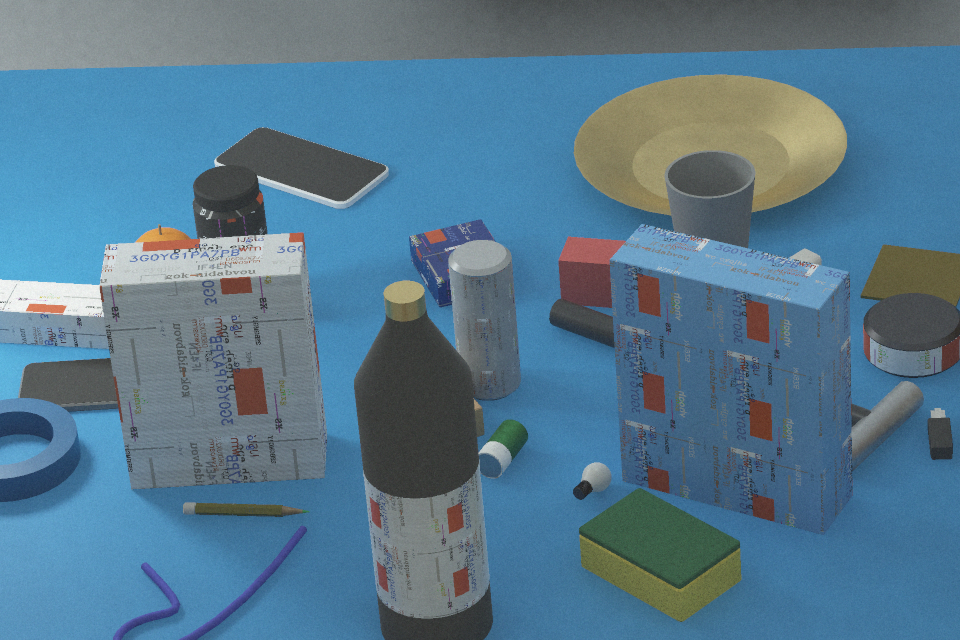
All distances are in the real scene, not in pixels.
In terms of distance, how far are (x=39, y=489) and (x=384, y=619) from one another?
36.6 cm

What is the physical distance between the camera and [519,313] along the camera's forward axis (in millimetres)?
3057

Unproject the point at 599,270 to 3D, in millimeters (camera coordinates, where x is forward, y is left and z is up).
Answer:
(3034, -105, 43)

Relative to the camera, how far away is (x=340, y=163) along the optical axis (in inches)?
128.83

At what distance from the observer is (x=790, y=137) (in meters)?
3.256

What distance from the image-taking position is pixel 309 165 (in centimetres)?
327.3

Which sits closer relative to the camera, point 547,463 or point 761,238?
point 547,463

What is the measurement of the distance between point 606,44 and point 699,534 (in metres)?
2.182

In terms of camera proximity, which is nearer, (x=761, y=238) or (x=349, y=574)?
(x=349, y=574)

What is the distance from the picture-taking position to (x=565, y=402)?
2940 millimetres

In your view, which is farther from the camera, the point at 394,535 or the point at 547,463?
the point at 547,463

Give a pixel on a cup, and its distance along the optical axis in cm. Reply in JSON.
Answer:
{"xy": [712, 195], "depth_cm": 307.0}

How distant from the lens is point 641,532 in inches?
107.09

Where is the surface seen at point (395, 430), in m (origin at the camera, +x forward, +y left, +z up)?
(2.553, 0.062, -0.081)

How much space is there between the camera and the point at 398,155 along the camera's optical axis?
329.3cm

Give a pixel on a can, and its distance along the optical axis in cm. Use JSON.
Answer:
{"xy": [912, 335], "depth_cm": 292.5}

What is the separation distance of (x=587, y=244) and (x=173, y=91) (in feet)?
1.849

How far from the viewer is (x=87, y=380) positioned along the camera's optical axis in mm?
3003

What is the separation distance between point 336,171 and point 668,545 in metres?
0.699
